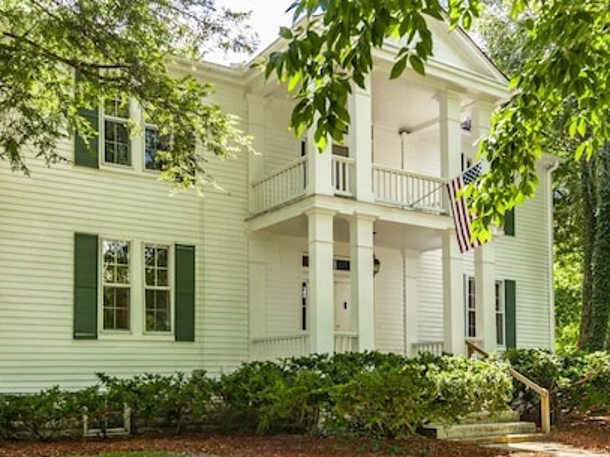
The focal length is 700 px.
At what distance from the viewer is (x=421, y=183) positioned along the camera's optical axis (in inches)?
558

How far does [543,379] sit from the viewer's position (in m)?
12.9

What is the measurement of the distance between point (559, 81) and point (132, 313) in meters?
9.93

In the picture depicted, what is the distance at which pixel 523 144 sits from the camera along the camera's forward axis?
477 cm

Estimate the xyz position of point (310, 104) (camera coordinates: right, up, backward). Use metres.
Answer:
(0.03, 0.58, -3.31)

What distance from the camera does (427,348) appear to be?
15.4 metres

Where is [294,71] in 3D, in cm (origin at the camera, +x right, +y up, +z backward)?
(-5, 69, -310)

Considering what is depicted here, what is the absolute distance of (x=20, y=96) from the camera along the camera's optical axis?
30.5 feet

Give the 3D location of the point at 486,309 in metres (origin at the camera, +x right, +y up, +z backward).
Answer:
(3.66, -1.64, -14.44)

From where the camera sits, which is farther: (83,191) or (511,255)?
(511,255)

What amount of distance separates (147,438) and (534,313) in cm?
1129

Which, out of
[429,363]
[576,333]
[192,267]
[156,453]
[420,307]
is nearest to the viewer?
[156,453]

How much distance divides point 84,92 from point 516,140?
714cm

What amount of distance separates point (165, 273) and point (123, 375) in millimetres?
2063

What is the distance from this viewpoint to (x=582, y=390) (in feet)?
41.9

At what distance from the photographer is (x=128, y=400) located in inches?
410

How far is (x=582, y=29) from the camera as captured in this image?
413 cm

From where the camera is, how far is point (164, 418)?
36.7 ft

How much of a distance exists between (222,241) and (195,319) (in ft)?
5.44

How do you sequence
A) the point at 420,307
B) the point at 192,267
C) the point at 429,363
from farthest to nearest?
1. the point at 420,307
2. the point at 192,267
3. the point at 429,363

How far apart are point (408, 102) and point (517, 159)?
35.5 ft

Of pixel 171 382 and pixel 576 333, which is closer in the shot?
pixel 171 382

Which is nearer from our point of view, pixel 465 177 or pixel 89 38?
pixel 89 38
